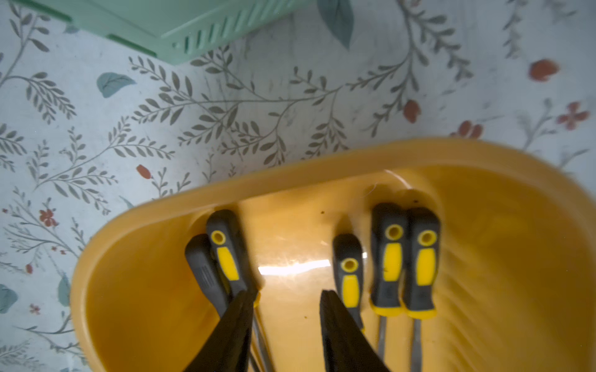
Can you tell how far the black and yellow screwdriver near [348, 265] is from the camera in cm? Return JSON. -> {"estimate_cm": 11.2}
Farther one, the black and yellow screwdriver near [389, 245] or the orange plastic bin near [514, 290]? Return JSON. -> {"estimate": "black and yellow screwdriver"}
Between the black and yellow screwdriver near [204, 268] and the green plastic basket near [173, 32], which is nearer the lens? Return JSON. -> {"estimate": "green plastic basket"}
